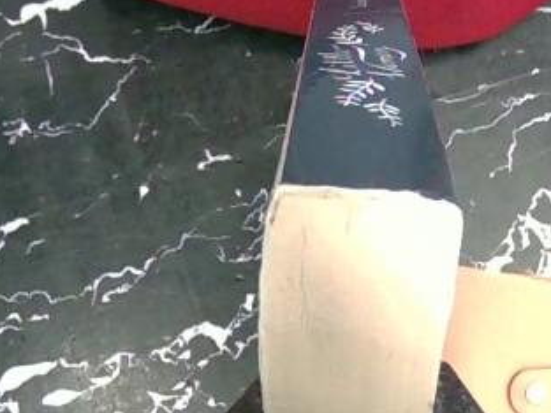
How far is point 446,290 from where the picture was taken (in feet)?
0.282

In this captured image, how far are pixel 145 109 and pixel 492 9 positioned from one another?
0.548ft

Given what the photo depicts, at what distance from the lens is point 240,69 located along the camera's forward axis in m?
0.380

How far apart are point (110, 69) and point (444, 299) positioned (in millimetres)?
317

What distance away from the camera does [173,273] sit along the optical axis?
14.19 inches

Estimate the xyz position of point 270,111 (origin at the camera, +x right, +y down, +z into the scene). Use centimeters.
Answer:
(-0.1, -4.4, 37.5)

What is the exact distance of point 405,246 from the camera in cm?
8.5

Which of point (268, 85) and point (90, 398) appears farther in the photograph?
point (268, 85)

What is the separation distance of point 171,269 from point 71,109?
8.7 centimetres

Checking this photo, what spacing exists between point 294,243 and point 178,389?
27.8 centimetres

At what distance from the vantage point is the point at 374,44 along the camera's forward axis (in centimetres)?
14.4

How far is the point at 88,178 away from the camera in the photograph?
0.370 meters

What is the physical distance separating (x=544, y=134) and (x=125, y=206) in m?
0.205

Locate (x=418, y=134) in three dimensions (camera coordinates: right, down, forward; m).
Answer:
(0.019, -0.010, 0.102)

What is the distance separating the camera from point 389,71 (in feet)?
0.422

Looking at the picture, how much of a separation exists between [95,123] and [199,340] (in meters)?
0.111

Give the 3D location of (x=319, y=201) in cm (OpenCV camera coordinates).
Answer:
(0.5, 0.0, 8.5)

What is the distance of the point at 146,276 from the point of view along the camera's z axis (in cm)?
36.0

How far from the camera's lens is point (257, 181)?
0.368 metres
